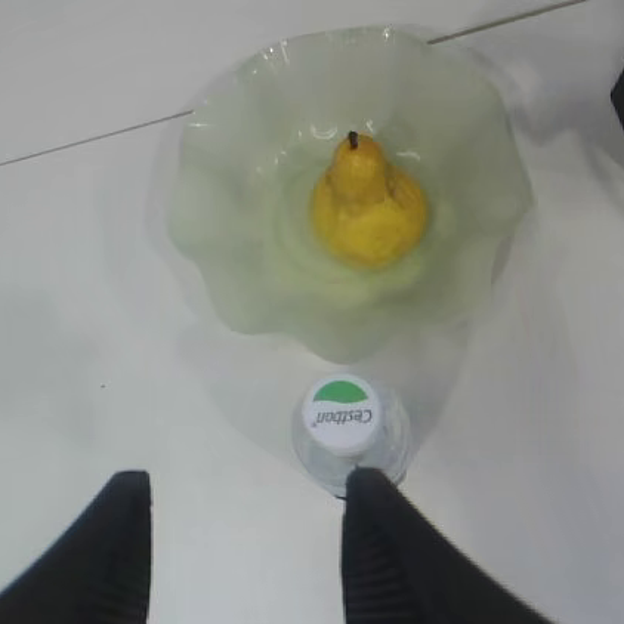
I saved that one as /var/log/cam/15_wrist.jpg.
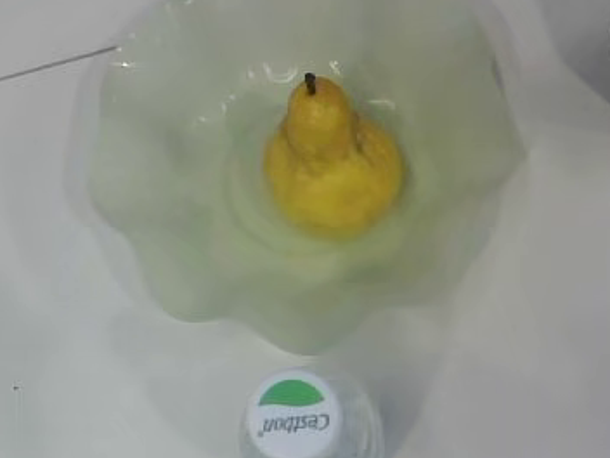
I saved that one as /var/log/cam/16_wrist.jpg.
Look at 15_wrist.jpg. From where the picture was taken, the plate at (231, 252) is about 48 cm away.
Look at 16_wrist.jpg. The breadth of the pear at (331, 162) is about 7 cm.
